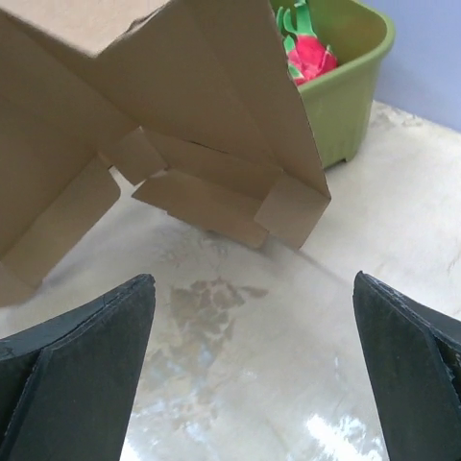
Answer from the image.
* **the cardboard at (x=242, y=182) observed depth:** 43 centimeters
* **fingertips → the green tub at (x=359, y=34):** 44 centimeters
